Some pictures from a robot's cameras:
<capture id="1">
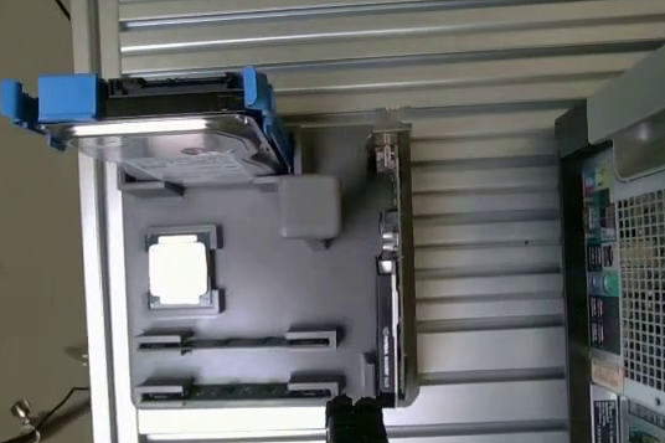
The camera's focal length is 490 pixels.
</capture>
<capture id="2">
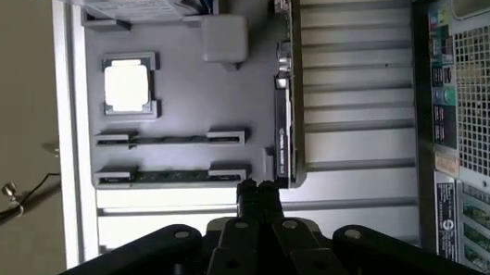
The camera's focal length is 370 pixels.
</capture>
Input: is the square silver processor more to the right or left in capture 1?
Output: Left.
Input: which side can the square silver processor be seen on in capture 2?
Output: Left.
